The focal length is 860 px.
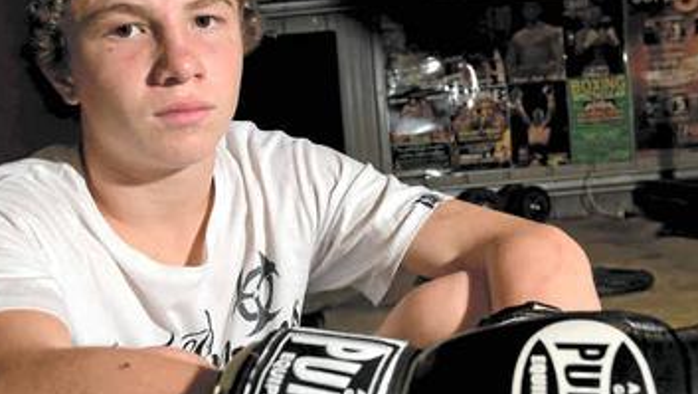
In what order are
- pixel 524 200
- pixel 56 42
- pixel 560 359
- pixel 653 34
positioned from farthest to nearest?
1. pixel 653 34
2. pixel 524 200
3. pixel 56 42
4. pixel 560 359

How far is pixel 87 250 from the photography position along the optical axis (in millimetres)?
953

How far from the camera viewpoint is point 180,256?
3.52 feet

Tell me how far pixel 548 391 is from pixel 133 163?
610mm

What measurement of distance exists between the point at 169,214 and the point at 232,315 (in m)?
0.15

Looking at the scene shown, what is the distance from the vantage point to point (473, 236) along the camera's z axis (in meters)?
1.00

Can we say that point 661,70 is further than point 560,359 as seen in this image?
Yes

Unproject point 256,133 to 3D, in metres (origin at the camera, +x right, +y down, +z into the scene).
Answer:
(-0.13, -0.09, 1.23)

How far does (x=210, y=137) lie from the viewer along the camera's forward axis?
95 cm

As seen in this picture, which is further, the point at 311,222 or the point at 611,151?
the point at 611,151

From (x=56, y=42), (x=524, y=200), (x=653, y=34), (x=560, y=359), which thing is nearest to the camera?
(x=560, y=359)

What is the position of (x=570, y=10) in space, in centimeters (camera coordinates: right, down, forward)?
(115, -97, 447)

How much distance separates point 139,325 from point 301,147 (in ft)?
1.11

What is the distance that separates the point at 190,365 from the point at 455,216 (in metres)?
0.54

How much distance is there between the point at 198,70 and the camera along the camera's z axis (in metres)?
0.91

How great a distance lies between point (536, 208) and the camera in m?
3.53

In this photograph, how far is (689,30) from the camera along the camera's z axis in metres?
4.41

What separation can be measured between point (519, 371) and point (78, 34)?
0.65 metres

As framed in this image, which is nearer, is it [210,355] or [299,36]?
[210,355]

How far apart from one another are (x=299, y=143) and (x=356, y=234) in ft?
0.53

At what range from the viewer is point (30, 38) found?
3.40 feet

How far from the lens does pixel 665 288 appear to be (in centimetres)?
272

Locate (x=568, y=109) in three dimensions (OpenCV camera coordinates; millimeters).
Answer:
(1152, -456, 4487)
